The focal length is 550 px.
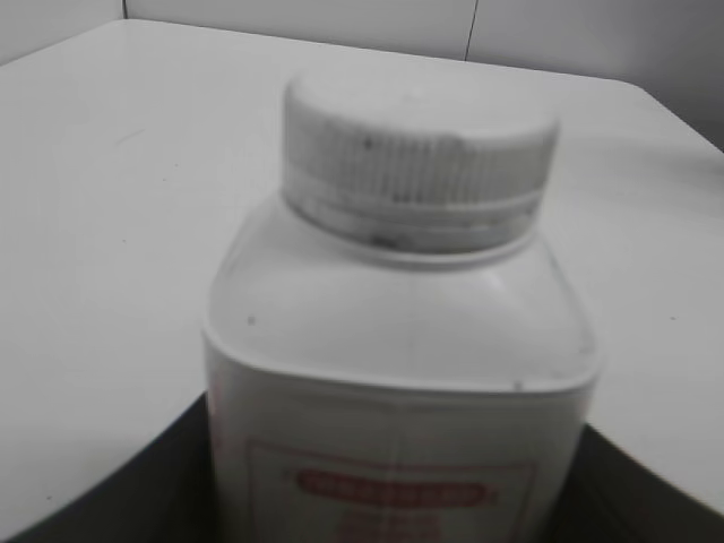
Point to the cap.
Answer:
[419, 153]

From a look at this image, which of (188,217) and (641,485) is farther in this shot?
(188,217)

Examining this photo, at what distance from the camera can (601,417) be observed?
197 millimetres

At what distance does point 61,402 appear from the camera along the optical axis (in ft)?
0.589

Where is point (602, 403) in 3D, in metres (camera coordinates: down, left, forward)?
(0.055, -0.087, 0.204)

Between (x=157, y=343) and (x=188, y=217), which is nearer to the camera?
(x=157, y=343)

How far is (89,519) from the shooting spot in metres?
0.065

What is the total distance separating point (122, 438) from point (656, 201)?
0.334 meters

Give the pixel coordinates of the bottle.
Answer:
(396, 375)

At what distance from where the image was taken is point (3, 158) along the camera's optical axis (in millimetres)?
319

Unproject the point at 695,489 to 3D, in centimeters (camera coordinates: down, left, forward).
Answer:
(7.4, -10.5, 17.6)

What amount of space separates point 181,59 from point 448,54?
0.298 meters

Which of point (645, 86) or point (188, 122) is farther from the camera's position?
point (645, 86)

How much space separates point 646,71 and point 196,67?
1.605ft

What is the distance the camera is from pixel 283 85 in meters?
0.492

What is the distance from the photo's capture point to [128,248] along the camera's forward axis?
0.843 ft

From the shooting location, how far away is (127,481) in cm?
7.3

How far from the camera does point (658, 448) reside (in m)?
0.189

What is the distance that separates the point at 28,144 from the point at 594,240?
336 mm
